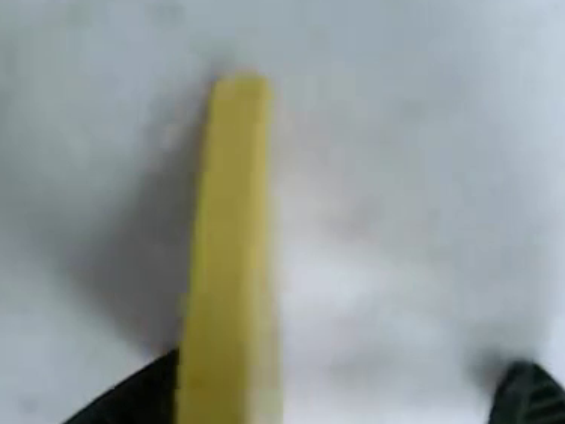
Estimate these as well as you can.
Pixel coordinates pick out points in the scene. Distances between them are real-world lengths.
distance the spot at 95,76 to the spot at 127,222	22 mm
depth to the spot at 95,76	92 mm
depth reading for the spot at 80,270	106 mm
measured depth of the spot at 3,138	97 mm
